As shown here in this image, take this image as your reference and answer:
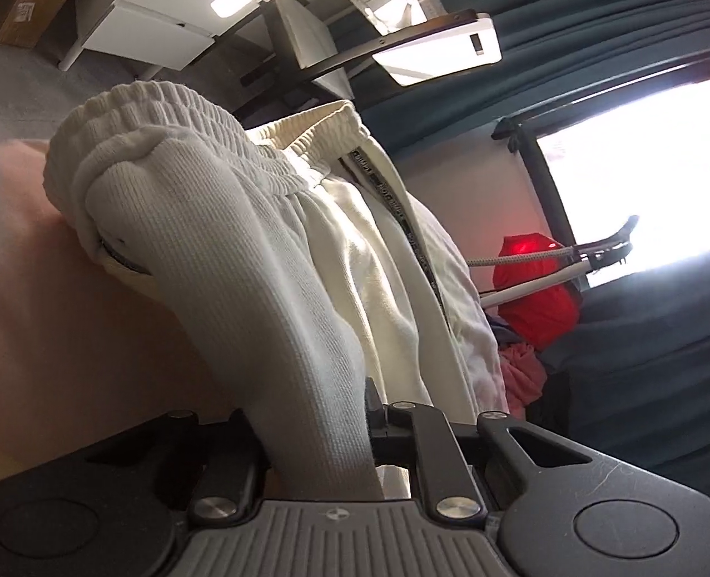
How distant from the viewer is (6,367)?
0.333ft

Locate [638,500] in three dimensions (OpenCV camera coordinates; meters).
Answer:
(0.051, 0.038, 0.054)

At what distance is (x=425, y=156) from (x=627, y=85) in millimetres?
1058

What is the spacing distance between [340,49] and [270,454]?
6.248 ft

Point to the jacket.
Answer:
(233, 245)

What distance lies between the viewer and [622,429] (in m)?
1.55

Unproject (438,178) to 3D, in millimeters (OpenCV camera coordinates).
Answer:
(372, -486, 1773)

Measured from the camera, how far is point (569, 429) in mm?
1650

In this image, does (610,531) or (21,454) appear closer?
(610,531)

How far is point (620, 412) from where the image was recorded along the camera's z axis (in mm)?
1548

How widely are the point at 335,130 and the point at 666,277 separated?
166.7cm

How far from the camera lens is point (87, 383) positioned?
128 mm

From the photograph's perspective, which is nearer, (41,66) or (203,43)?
(41,66)

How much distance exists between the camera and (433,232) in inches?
23.92

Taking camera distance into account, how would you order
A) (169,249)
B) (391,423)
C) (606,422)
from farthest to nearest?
(606,422)
(391,423)
(169,249)

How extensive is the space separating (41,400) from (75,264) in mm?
58

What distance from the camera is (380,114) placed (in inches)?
66.12

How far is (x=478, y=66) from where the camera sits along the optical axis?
120.4cm
